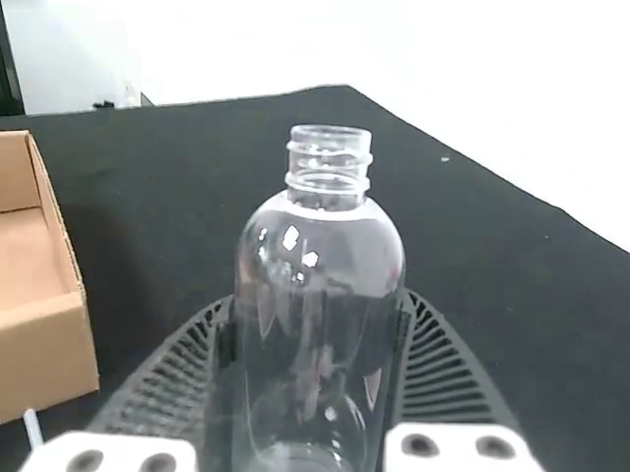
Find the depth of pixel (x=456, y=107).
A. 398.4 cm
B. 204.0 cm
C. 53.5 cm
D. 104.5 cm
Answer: C
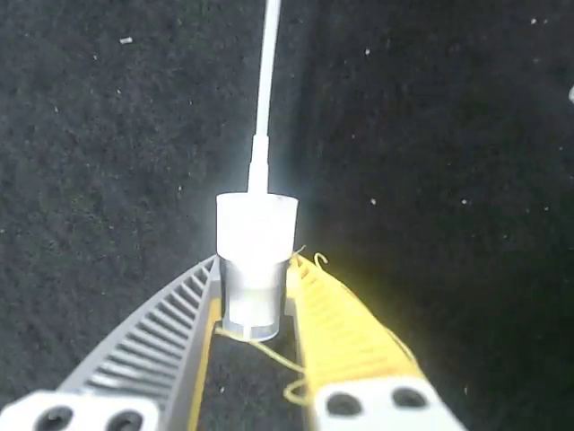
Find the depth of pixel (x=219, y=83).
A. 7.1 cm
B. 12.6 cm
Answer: B
